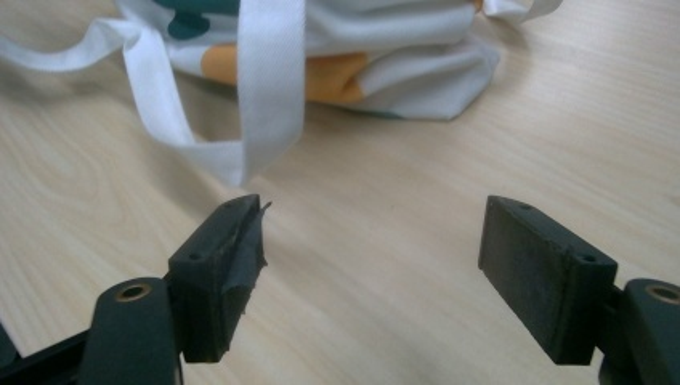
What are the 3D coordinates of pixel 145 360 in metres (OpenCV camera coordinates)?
(-0.028, 0.024, 0.050)

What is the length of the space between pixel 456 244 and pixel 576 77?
16.9 centimetres

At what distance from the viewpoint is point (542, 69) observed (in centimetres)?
25.1

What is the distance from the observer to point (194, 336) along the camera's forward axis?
6.8 cm

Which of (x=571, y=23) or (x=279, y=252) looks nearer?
(x=279, y=252)

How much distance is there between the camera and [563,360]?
7.1 centimetres

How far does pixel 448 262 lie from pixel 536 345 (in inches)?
1.89

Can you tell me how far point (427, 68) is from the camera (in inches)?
7.74

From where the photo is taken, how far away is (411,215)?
18.3 centimetres

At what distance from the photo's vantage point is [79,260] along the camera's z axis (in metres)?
0.18

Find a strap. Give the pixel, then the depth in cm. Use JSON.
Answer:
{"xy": [268, 89], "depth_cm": 12.8}

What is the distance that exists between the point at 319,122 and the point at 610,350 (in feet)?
0.63

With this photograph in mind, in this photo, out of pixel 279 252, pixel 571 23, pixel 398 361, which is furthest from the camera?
pixel 571 23

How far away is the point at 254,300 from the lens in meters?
0.16

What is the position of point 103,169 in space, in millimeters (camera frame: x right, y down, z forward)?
(-148, -14, 217)

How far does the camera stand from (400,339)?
0.15m

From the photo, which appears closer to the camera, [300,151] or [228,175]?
[228,175]

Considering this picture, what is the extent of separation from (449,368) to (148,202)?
17.7 centimetres
